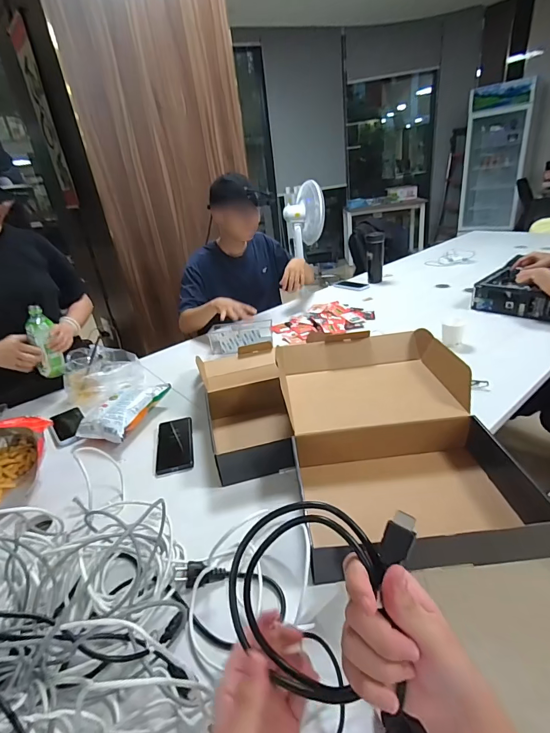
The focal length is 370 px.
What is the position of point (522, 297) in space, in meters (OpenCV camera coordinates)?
(0.792, -0.222, 1.197)

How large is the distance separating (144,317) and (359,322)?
1239 millimetres

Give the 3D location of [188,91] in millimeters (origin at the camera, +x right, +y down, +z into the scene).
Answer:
(-432, -1369, 1863)

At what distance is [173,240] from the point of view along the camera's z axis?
80.48 inches

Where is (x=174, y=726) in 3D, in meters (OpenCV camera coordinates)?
(-0.108, 0.385, 0.401)

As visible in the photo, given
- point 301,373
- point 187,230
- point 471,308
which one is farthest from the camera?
point 187,230

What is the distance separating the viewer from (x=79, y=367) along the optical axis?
1.050 metres

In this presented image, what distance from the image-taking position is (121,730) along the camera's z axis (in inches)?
15.52

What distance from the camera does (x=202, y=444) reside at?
814 millimetres

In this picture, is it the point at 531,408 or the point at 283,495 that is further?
the point at 531,408

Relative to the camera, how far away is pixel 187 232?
6.810 ft

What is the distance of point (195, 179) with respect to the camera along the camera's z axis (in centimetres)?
200.2

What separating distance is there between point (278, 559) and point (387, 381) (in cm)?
44.8

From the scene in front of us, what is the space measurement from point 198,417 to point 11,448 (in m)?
0.418

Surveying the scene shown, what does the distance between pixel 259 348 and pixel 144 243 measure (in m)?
1.164

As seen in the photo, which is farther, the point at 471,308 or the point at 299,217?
the point at 299,217

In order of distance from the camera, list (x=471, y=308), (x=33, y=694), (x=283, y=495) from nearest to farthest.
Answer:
(x=33, y=694) < (x=283, y=495) < (x=471, y=308)

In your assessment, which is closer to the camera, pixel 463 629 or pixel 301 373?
pixel 301 373

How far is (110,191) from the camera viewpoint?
5.776 feet

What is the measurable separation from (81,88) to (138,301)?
0.927 metres

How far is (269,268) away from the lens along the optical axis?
1696 millimetres

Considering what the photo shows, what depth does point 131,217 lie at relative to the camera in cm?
186.9

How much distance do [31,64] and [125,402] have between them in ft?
5.967
